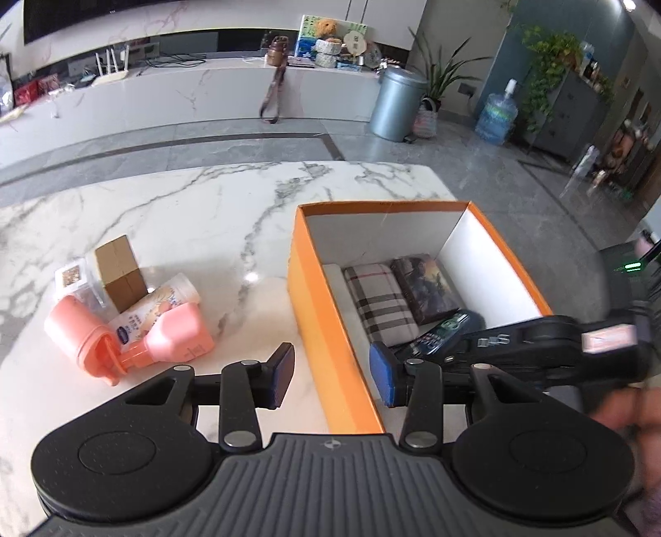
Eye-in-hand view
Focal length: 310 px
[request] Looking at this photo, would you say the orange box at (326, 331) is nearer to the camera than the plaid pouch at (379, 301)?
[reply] Yes.
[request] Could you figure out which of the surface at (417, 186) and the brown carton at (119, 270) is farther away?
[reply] The surface at (417, 186).
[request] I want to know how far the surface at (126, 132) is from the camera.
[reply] Approx. 124.1 cm.
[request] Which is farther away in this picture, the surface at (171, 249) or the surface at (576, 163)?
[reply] The surface at (576, 163).
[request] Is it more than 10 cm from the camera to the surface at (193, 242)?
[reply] Yes.
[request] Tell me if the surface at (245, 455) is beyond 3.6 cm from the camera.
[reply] Yes.
